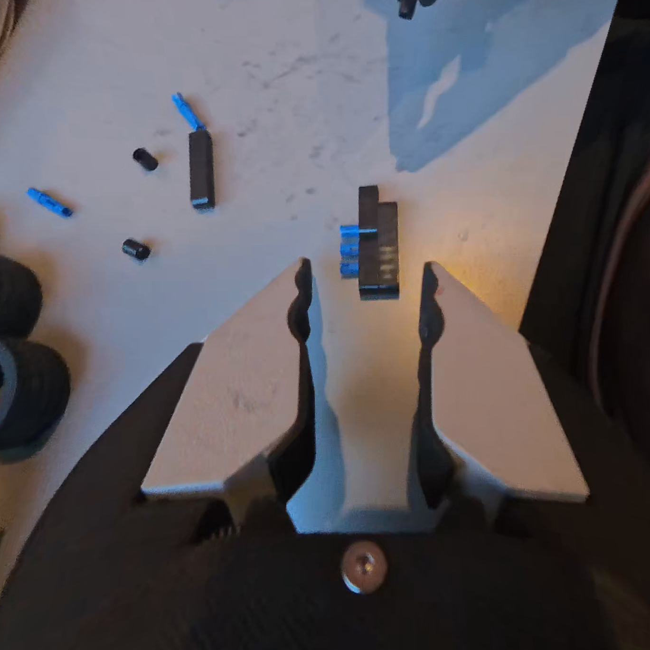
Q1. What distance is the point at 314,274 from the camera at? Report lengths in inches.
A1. Approx. 6.4 in.

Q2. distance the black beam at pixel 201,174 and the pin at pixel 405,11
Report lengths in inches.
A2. Approx. 4.2 in.

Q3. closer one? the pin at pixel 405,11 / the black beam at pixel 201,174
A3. The pin.

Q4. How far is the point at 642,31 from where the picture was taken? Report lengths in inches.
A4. Approx. 9.2 in.

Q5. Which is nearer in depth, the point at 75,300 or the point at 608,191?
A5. The point at 75,300.

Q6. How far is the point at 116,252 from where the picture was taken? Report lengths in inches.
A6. Approx. 7.3 in.

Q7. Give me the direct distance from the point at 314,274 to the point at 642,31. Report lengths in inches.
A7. Approx. 12.0 in.

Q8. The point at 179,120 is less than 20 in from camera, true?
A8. Yep.

